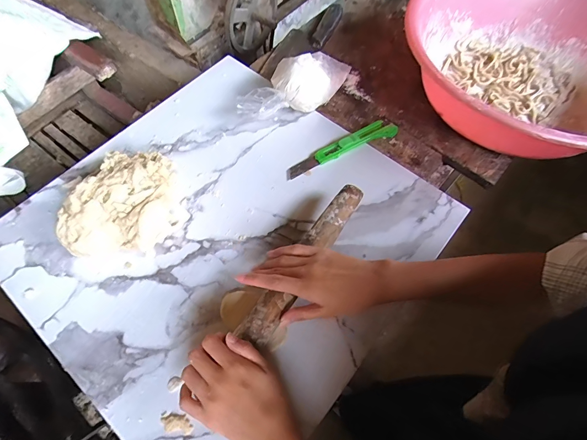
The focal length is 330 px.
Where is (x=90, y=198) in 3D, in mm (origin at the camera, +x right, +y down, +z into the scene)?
(-256, -27, 411)

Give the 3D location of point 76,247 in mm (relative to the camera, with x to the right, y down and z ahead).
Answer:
(-274, 35, 412)

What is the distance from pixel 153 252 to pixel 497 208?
1.413 meters

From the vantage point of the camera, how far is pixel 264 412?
31.1 centimetres

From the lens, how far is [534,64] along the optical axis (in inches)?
23.84

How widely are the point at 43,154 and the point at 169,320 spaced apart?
34.48 inches

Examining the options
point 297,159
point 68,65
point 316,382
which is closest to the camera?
point 316,382

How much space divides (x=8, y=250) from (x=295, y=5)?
75.27 inches

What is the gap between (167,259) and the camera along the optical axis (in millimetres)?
435

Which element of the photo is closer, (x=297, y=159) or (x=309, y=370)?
(x=309, y=370)

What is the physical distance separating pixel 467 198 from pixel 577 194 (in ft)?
1.217

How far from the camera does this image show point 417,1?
501 mm

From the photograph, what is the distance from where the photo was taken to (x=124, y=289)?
1.372 ft

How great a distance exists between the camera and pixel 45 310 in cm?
40.6

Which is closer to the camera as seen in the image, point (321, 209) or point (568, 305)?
point (568, 305)

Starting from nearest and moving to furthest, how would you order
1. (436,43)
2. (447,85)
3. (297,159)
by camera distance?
(447,85) < (297,159) < (436,43)

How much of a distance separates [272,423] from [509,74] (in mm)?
675

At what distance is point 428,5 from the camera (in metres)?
0.535

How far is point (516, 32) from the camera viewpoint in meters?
0.643

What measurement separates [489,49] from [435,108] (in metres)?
0.214

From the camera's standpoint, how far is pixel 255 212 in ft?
1.534

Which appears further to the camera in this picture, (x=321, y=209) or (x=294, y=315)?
(x=321, y=209)

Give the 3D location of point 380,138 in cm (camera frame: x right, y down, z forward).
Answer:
(14.2, -13.3, 53.1)
